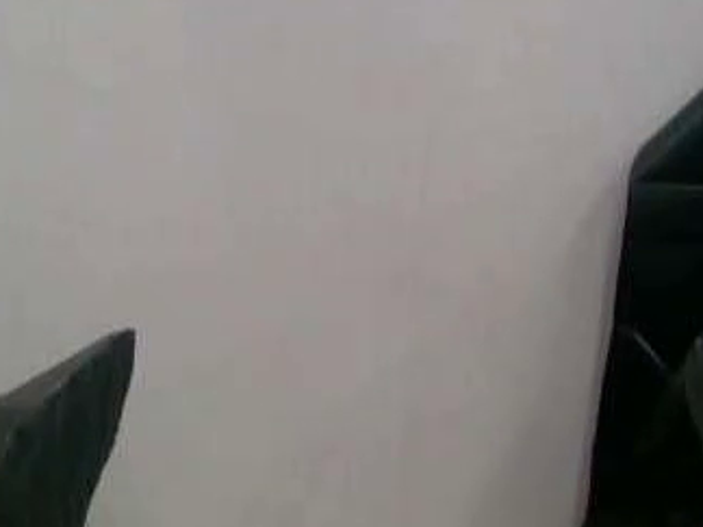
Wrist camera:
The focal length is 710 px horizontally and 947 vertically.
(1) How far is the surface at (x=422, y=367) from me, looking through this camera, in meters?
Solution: 0.429
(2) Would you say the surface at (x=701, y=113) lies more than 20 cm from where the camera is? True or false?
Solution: True
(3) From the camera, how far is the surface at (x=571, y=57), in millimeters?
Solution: 389
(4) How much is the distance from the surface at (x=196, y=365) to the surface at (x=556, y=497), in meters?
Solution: 0.236
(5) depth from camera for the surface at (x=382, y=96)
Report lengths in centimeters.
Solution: 40.0
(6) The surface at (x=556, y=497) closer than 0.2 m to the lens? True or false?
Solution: False
